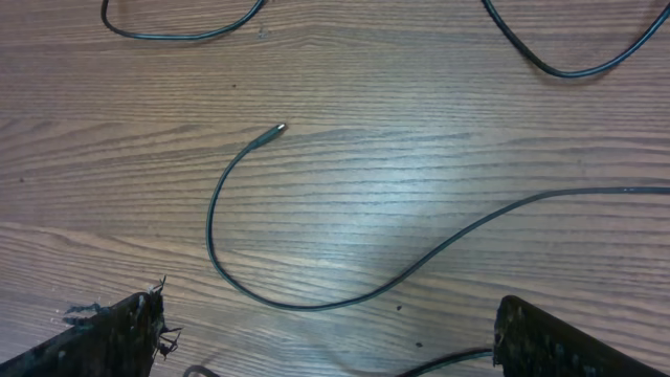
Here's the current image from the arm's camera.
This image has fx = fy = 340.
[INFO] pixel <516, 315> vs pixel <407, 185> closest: pixel <516, 315>
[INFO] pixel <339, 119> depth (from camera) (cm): 31.2
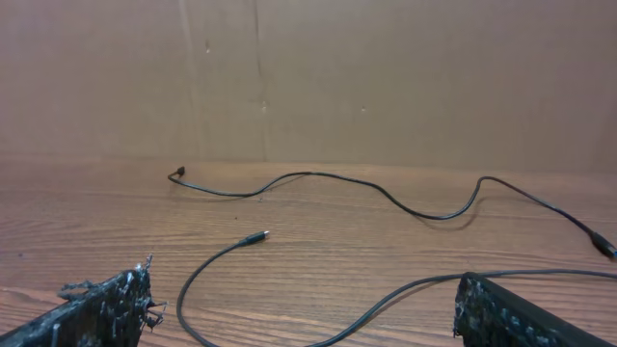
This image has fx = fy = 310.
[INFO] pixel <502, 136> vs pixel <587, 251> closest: pixel <587, 251>
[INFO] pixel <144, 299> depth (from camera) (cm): 9.1
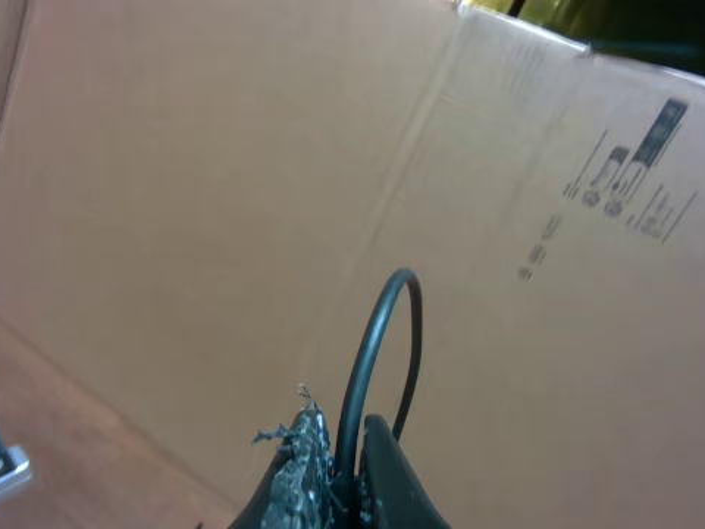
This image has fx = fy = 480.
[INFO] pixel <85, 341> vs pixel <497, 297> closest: pixel <497, 297>
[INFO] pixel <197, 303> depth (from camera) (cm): 71.1
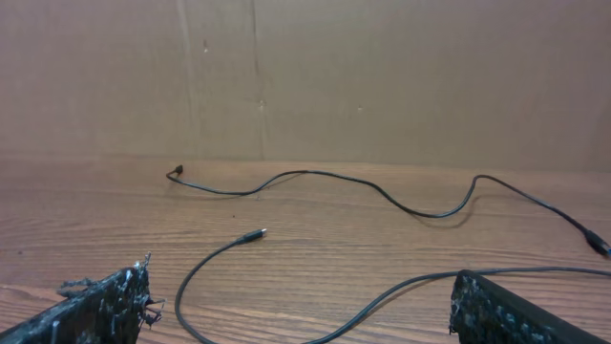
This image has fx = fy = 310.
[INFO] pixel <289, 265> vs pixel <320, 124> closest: pixel <289, 265>
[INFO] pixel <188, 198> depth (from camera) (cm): 51.6
